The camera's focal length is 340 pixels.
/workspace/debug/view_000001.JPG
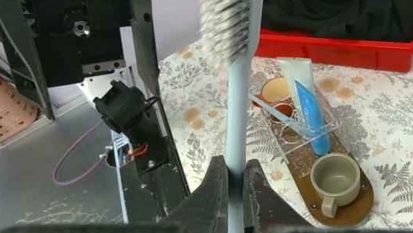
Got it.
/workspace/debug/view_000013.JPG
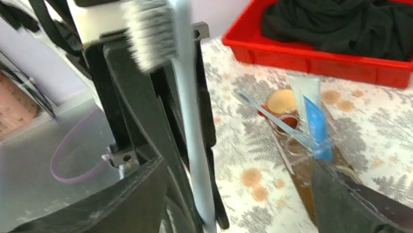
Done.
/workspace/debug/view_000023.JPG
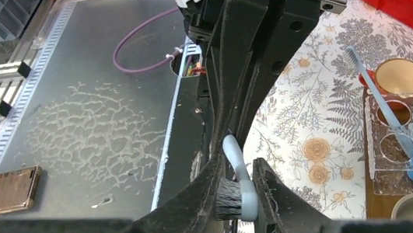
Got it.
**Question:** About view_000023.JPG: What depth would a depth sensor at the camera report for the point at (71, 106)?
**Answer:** 70.4 cm.

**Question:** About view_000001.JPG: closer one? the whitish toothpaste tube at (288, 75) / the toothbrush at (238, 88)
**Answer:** The toothbrush.

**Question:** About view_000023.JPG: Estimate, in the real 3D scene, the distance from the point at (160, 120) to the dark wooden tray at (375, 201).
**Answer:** 37.5 cm.

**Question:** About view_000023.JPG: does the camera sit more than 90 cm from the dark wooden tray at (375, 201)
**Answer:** Nope.

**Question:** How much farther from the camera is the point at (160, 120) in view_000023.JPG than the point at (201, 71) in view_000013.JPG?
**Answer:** 39.3 cm.

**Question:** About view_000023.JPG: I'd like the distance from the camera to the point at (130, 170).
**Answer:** 57.2 cm.

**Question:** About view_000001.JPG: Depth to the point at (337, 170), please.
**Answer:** 47.6 cm.

